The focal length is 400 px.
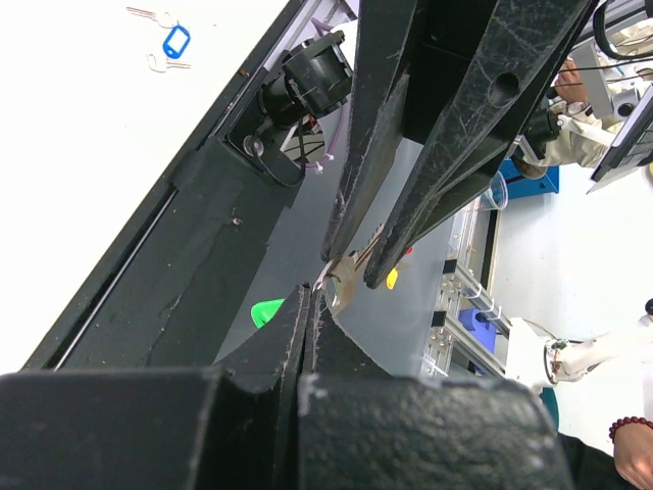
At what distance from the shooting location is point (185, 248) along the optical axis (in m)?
0.445

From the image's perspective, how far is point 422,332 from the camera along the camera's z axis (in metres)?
0.729

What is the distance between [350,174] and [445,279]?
698 millimetres

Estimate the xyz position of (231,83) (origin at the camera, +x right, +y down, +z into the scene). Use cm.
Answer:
(-12.2, -21.8, 52.3)

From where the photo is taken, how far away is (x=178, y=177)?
1.494ft

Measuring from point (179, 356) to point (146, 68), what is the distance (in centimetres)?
32.0

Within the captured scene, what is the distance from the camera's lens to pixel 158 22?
463mm

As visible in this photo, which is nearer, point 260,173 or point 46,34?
point 46,34

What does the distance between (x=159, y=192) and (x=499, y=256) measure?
2.541 meters

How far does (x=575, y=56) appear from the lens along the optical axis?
0.649 metres

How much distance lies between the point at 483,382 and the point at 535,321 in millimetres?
2502

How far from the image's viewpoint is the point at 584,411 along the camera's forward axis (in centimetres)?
181.7

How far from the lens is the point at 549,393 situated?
1.828 meters

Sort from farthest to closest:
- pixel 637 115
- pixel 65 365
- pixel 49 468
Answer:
pixel 637 115 → pixel 65 365 → pixel 49 468

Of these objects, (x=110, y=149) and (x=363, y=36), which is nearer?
(x=363, y=36)

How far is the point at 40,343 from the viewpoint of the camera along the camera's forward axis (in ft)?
1.131

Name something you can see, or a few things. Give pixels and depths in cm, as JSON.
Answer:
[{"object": "silver key", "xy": [341, 284], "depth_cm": 15.6}, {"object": "blue-tagged key", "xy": [176, 41], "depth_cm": 47.5}]

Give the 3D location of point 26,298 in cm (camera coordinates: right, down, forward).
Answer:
(-25.7, 4.2, 34.2)
